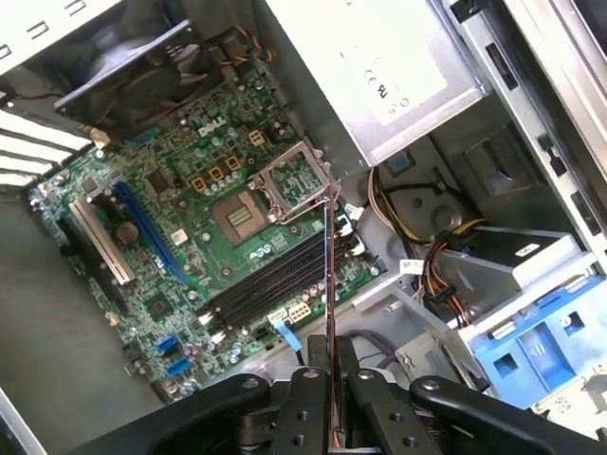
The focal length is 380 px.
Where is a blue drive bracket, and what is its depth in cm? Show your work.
Location: (557, 340)
Edges: (531, 305), (576, 377)
Size in pixels = sqrt((576 - 531)^2 + (377 - 305)^2) = 85 px
Actual size: about 4.5 cm
Distance = focal length * actual size / size in pixels = 380 * 4.5 / 85 = 20.1 cm
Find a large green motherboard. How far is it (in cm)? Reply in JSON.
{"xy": [211, 270], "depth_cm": 35.1}
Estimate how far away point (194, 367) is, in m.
0.355
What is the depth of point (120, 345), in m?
0.351
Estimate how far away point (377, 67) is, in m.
0.204
